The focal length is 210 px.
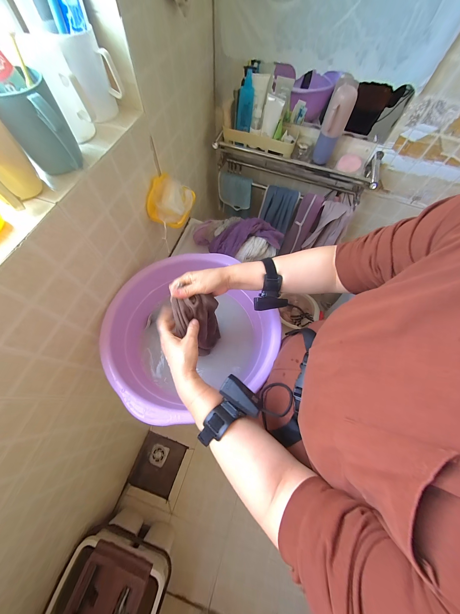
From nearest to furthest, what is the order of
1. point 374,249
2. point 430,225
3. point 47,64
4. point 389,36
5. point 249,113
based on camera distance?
point 430,225, point 374,249, point 47,64, point 389,36, point 249,113

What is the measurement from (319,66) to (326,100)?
616mm

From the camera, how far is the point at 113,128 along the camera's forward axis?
42.7 cm

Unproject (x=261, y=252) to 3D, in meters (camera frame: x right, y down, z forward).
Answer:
(0.109, -0.193, 0.745)

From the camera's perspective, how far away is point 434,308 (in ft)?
0.66

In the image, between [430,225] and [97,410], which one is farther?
[97,410]

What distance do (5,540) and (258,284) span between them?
0.74m

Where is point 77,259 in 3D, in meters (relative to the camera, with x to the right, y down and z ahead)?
(-0.294, -0.092, 0.408)

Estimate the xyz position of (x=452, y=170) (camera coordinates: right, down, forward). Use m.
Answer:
(0.741, -0.453, 0.705)

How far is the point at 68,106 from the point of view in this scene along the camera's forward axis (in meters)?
0.36

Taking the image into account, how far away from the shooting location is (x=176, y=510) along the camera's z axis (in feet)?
3.44

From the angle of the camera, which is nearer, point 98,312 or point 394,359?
point 394,359

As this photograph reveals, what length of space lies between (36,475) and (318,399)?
62.7cm

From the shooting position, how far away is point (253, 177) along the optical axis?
34.59 inches

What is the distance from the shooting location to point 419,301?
21.6 cm

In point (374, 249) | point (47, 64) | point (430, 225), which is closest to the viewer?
point (430, 225)

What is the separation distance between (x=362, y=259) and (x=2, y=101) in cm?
54.2

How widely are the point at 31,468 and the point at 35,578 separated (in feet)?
1.83

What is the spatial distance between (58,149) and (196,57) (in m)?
0.47

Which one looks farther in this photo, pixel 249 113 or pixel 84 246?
pixel 249 113

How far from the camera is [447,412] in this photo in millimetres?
164

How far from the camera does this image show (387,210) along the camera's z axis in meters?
0.89

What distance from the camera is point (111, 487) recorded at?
0.98m
